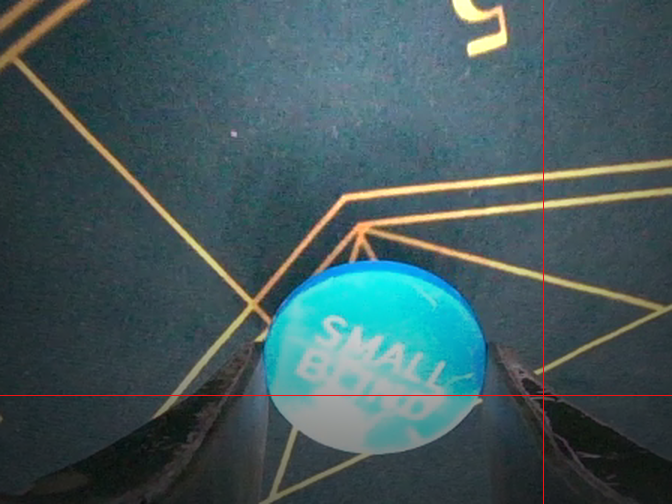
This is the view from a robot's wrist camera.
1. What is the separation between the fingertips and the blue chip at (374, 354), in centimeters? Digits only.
0.9
